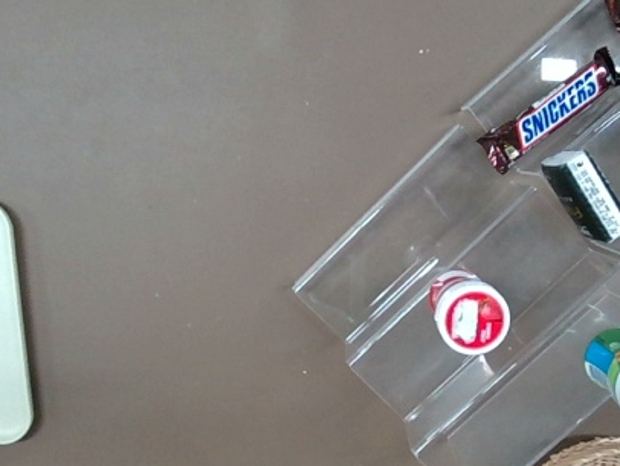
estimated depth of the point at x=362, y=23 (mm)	586
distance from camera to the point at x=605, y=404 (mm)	595
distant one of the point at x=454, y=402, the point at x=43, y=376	point at x=43, y=376
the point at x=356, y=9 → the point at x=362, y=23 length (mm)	13
